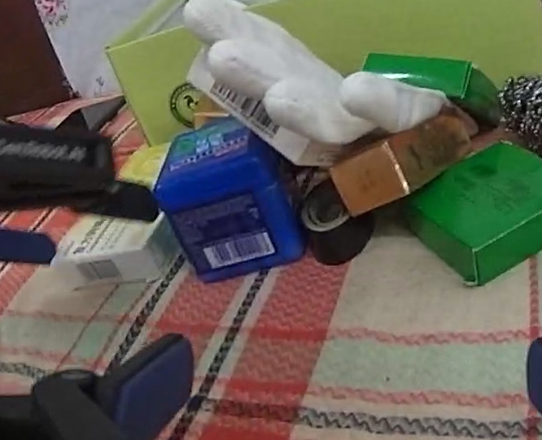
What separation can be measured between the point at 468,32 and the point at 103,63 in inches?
17.60

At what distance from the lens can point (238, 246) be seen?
0.890 ft

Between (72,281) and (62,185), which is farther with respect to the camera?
(72,281)

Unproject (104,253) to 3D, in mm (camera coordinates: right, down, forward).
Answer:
(-85, 17, 300)

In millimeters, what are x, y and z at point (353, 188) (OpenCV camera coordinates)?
(34, -13, 250)

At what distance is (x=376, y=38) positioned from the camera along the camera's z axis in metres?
0.343

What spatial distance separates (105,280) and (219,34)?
0.487 feet

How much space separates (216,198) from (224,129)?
4.0cm

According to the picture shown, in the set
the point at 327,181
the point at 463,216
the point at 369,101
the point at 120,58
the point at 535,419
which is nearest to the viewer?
the point at 535,419

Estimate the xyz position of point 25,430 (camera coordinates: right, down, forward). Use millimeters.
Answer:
(-38, 32, 83)

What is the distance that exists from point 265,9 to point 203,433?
0.244 meters

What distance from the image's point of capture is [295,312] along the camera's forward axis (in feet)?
0.814

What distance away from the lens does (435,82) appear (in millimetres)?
279

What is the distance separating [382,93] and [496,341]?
0.096 m

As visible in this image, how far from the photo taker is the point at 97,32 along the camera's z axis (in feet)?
2.054

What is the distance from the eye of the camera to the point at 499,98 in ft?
0.936

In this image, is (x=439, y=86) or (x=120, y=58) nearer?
(x=439, y=86)

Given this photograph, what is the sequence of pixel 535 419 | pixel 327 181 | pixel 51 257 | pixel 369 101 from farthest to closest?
pixel 51 257
pixel 327 181
pixel 369 101
pixel 535 419

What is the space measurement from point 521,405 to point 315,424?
0.224 feet

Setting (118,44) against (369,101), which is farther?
(118,44)

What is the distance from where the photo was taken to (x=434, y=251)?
0.818 feet

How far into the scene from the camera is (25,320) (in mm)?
312

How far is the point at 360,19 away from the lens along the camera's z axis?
33.7 centimetres
